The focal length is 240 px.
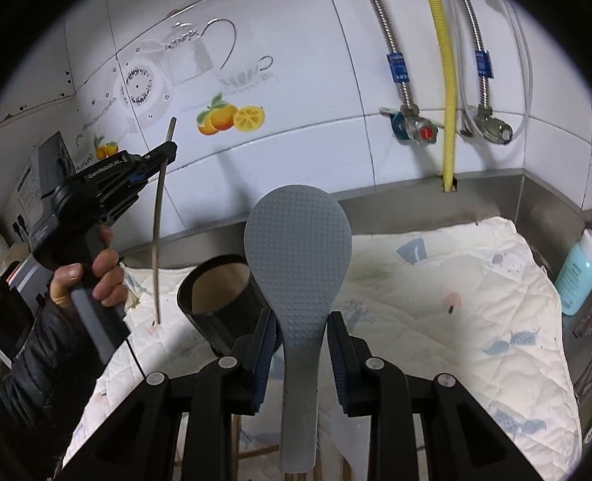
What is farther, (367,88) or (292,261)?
(367,88)

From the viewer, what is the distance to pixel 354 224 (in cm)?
36.1

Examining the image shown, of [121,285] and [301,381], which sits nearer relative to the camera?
[301,381]

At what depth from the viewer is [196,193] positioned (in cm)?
36.9

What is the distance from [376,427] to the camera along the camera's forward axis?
50mm

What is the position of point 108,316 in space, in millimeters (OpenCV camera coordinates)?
(-166, 65, 157)

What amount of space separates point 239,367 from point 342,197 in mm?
306

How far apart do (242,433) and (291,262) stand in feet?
0.732

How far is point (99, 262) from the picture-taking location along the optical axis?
0.161 metres

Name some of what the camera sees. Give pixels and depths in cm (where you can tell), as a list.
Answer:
- yellow hose [449,99]: 24.3 cm
- grey rice paddle [298,248]: 13.9 cm
- black holder cup [220,292]: 30.4 cm
- chopstick [157,237]
- quilted white cloth [455,296]: 26.9 cm
- blue pump bottle [579,272]

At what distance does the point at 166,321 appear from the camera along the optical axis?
383 mm

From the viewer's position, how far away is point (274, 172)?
34.9 cm

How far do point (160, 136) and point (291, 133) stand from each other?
0.679ft

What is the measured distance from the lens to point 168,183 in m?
0.358

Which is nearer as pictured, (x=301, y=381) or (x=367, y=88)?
(x=301, y=381)

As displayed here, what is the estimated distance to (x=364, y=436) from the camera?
17.2 cm

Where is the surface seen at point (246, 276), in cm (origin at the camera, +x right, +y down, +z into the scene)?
(-6.2, 4.4, 29.1)

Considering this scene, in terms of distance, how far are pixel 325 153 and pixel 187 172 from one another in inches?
8.53
